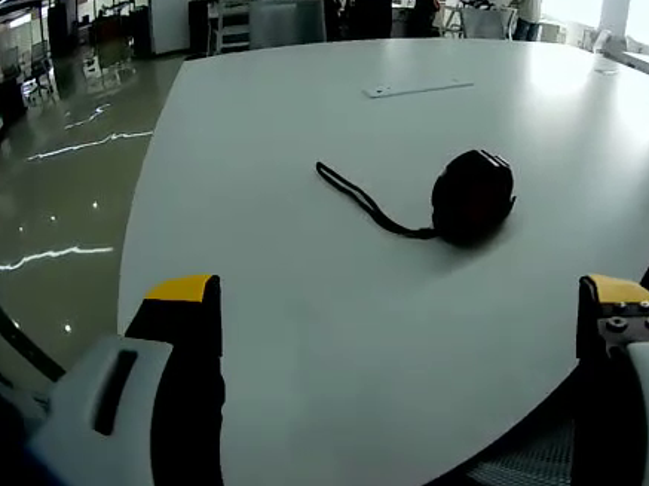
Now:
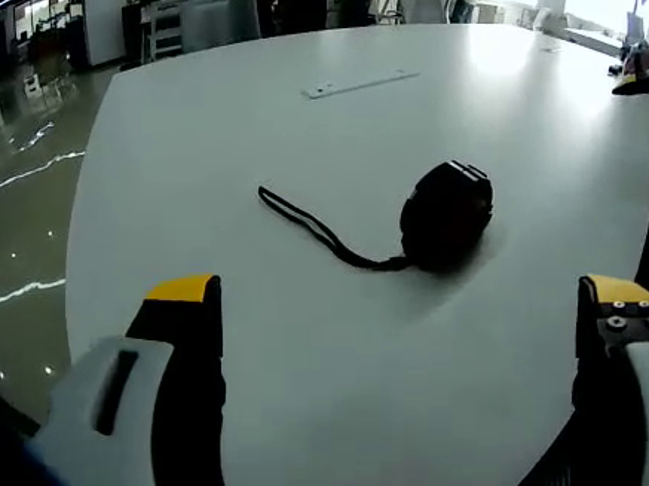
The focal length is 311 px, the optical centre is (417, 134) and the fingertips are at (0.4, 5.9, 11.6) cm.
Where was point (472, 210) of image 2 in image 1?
[496, 194]
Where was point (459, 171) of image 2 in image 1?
[485, 158]
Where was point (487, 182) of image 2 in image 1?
[508, 170]
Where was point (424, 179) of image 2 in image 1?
[453, 161]
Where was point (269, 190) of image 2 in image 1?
[326, 166]
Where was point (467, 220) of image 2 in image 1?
[490, 204]
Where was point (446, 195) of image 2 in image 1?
[471, 176]
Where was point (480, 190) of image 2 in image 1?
[502, 176]
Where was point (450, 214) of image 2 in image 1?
[475, 194]
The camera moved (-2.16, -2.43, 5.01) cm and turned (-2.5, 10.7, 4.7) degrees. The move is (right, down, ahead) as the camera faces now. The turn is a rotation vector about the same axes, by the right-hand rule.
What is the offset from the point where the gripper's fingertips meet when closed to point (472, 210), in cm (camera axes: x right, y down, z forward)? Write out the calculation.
Match in image 1: (496, 194)
Lens distortion: small
Corrected for the turn = (496, 194) rotated by (2.5, -10.7, -4.7) degrees = (440, 174)
Disparity in y = 174 − 210 = -36 px
Pixels from centre = 174 − 134 = 40 px
Depth = (focal length × move down − pixels from centre × move ahead) ÷ disparity = (311 × (-2.43) − 40 × 5.01) ÷ (-36) = (-755.73 − 200.4) ÷ (-36) = -956.13 ÷ (-36) = 26.6 cm
Right of the camera ≈ 4.9 cm
Down from the camera ≈ 6.8 cm
Offset = (right, down, depth) − fingertips = (4.9, 6.8, 26.6) − (0.4, 5.9, 11.6) = (4.5, 0.9, 15.0) cm
Between the fingers? no
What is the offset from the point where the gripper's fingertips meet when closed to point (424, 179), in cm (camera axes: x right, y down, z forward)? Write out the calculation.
Match in image 1: (453, 161)
Lens distortion: small
Corrected for the turn = (453, 161) rotated by (2.5, -10.7, -4.7) degrees = (396, 147)
Disparity in y = 147 − 179 = -32 px
Pixels from centre = 147 − 134 = 13 px
Depth = (focal length × move down − pixels from centre × move ahead) ÷ disparity = (311 × (-2.43) − 13 × 5.01) ÷ (-32) = (-755.73 − 65.13) ÷ (-32) = -820.86 ÷ (-32) = 25.7 cm
Right of the camera = (x − centre x) × depth ÷ focal length = (424 − 417) × 25.7 ÷ 311 = 0.6 cm
Down from the camera = (y − centre y) × depth ÷ focal length = (179 − 134) × 25.7 ÷ 311 = 3.7 cm
Offset = (right, down, depth) − fingertips = (0.6, 3.7, 25.7) − (0.4, 5.9, 11.6) = (0.2, -2.2, 14.1) cm
Between the fingers? no
